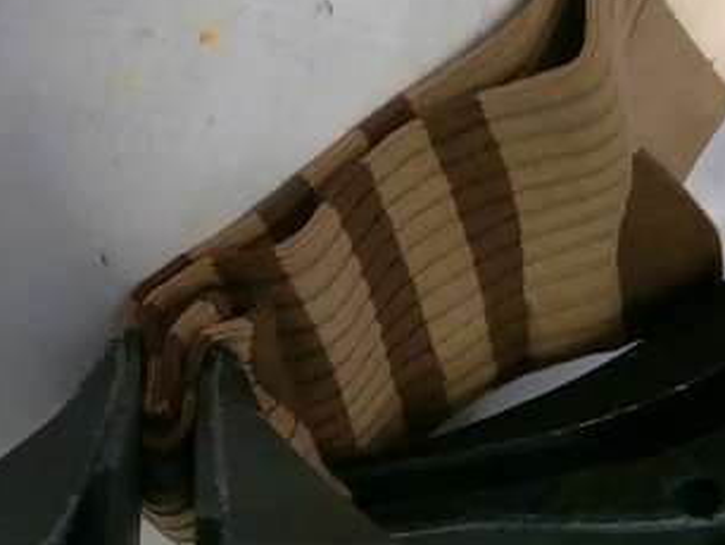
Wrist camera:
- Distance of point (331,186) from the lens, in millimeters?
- It's about 161 millimeters away.
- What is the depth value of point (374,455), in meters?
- Looks like 0.190 meters.
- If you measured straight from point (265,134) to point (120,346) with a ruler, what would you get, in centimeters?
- Roughly 4.3 centimeters.
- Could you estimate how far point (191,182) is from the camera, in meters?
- About 0.148 meters from the camera.
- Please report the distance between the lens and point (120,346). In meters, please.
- About 0.138 meters.
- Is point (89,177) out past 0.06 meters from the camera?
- Yes.
